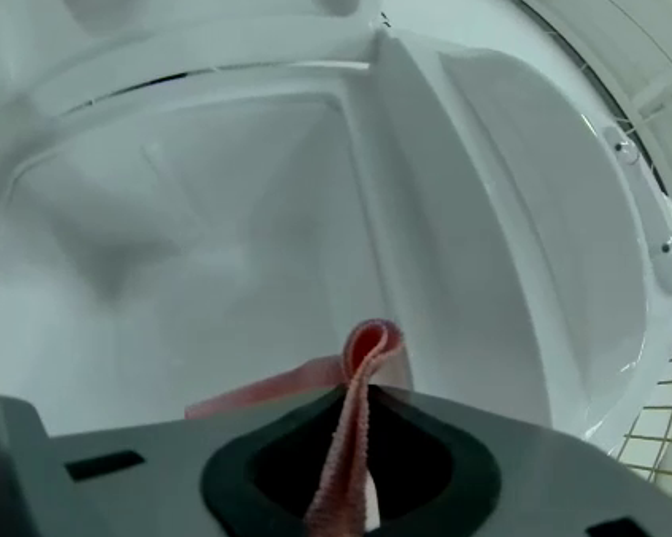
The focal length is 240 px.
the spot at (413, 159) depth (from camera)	12.4 cm
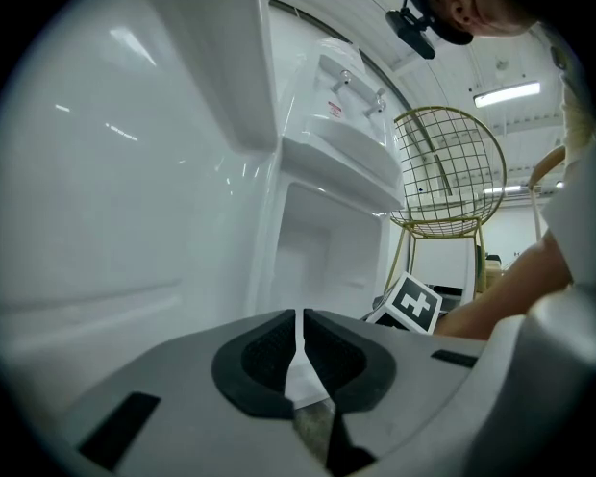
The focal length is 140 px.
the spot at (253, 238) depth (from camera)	13.7 cm
